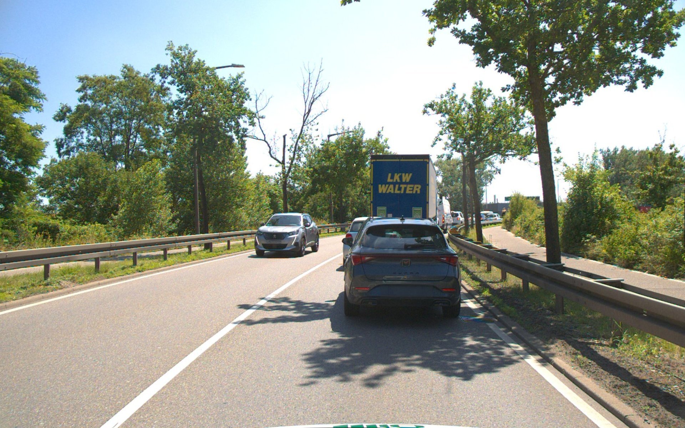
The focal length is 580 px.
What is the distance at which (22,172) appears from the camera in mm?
28576

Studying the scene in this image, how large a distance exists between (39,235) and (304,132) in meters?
15.4

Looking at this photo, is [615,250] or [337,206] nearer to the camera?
[615,250]

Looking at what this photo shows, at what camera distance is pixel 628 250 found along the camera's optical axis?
47.2 feet

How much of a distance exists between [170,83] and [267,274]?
11513 mm

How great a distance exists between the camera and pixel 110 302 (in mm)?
9827

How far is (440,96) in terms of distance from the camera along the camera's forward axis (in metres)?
19.8

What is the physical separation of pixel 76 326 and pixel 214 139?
1622 cm

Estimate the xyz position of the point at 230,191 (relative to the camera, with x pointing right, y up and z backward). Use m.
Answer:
(-7.53, 1.14, -36.88)

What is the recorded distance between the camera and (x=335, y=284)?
1280cm

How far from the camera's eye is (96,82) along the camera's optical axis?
153ft

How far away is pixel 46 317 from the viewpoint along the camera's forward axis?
8.29 meters

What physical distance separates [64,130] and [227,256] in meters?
31.9

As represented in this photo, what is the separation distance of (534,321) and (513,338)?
2.06 ft

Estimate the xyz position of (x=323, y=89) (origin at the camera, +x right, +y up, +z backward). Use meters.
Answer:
(-1.46, 6.97, -34.73)

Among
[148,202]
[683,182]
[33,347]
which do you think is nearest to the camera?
[33,347]

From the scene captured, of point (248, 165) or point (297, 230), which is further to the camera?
point (248, 165)

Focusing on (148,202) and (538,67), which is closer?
(538,67)

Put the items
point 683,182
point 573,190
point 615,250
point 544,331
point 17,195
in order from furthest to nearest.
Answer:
1. point 17,195
2. point 683,182
3. point 573,190
4. point 615,250
5. point 544,331

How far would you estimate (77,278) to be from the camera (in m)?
12.5

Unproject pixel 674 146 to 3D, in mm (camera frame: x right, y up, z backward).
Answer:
(13633, 2566, -24098)

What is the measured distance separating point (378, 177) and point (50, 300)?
16.9 m

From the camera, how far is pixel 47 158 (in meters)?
30.7
